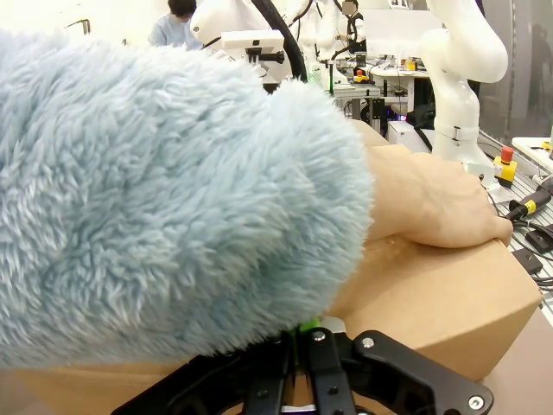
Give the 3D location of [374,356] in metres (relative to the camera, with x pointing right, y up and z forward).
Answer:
(0.031, -0.046, 0.088)

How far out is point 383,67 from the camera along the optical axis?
207.6 cm

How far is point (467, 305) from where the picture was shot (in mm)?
149

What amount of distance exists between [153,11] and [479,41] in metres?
3.56

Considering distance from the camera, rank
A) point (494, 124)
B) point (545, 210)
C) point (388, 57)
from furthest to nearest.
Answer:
point (494, 124)
point (388, 57)
point (545, 210)

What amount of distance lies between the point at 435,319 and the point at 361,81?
2.29 metres

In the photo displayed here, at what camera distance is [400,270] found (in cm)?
18.4

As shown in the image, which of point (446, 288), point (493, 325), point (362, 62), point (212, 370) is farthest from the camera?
point (362, 62)

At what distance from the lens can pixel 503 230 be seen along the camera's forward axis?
193 mm

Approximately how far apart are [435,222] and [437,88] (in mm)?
588

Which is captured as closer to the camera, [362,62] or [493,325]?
[493,325]

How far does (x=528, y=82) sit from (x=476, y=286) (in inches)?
146.19

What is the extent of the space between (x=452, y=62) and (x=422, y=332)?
0.60 metres

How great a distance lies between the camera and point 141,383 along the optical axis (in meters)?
0.14

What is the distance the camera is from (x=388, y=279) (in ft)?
0.58

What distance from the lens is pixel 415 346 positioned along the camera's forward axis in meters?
0.14

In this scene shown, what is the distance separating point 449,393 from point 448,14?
0.65 metres

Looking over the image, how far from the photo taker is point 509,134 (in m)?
2.94

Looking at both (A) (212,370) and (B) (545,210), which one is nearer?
(A) (212,370)

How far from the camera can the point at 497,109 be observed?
3.08 metres

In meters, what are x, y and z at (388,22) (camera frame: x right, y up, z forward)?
(0.806, 1.336, 1.837)

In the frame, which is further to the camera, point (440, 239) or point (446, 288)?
point (440, 239)

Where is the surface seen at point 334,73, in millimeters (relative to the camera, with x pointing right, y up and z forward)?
(456, 1043, 2190)
